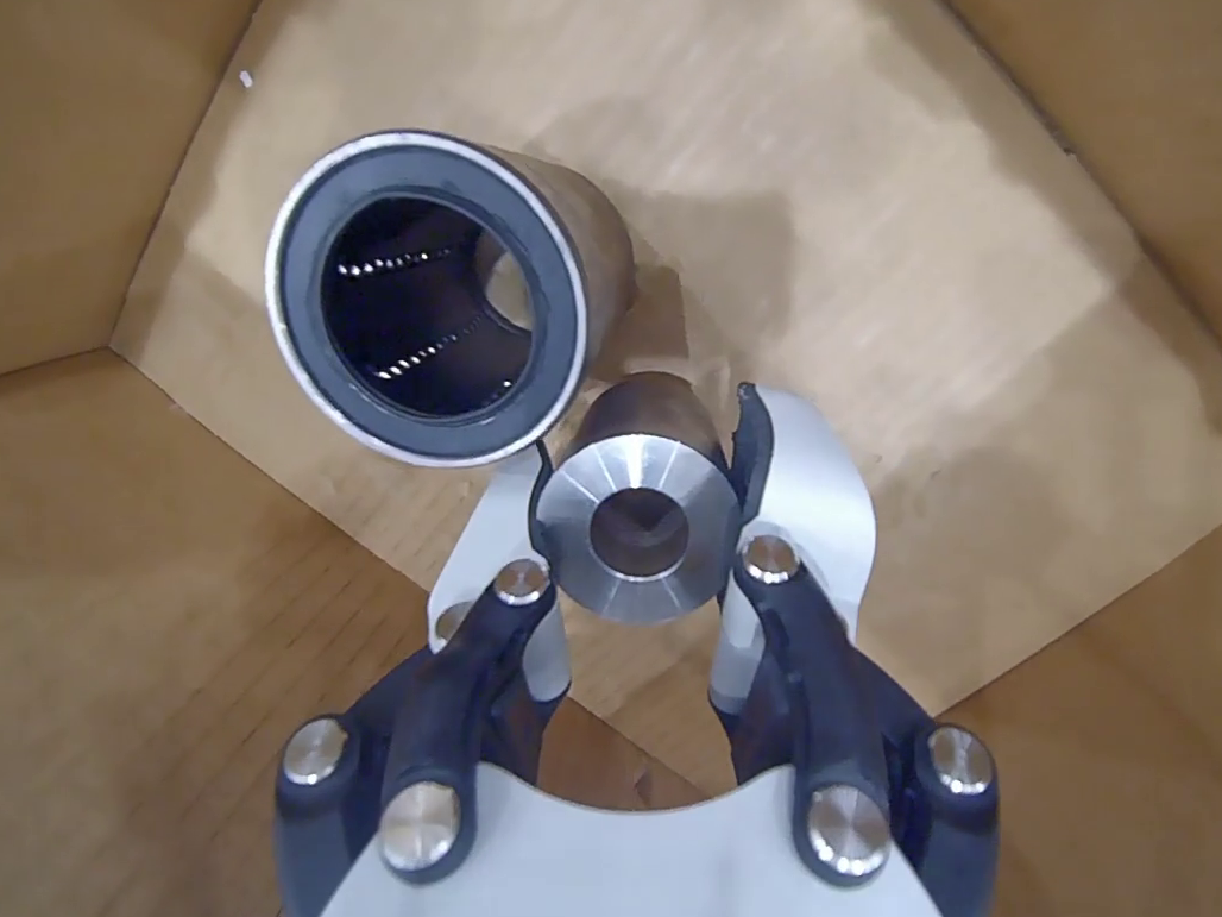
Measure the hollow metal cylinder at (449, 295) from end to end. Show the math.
True span ≈ 4.8 cm
Edges: (287, 200), (584, 375)
Span in the image = √((584 - 287)² + (375 - 200)²) = 345 px
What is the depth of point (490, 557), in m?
0.093
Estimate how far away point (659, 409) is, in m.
0.107
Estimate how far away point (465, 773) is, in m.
0.063
